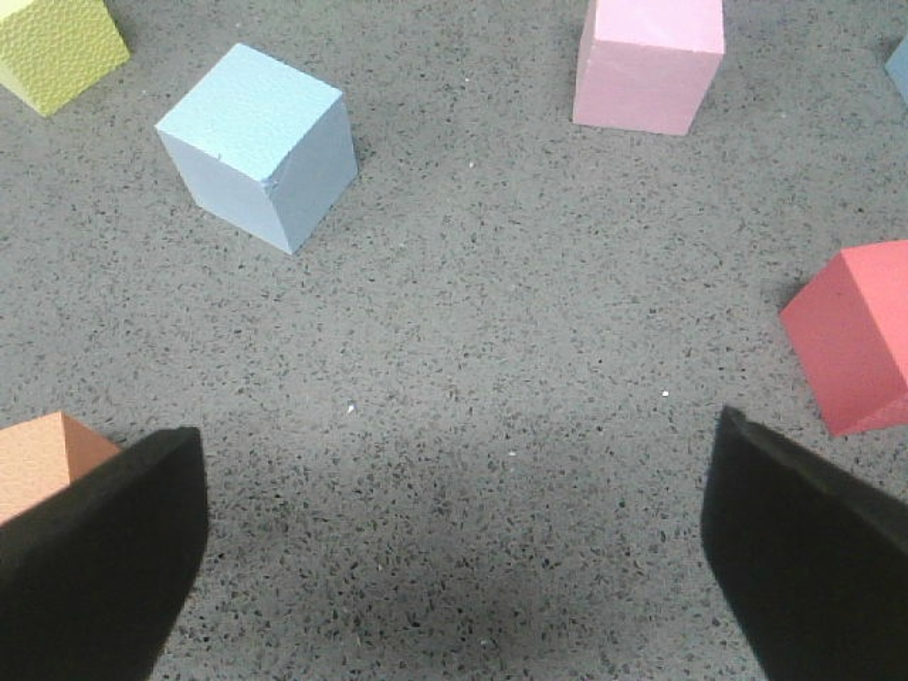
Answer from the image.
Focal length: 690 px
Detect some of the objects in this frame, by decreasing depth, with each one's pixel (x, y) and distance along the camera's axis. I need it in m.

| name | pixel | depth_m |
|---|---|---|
| yellow cube | [51, 51] | 0.363 |
| pink cube | [649, 65] | 0.343 |
| light blue cube | [263, 145] | 0.301 |
| pink cube | [847, 328] | 0.285 |
| orange cube | [40, 457] | 0.239 |

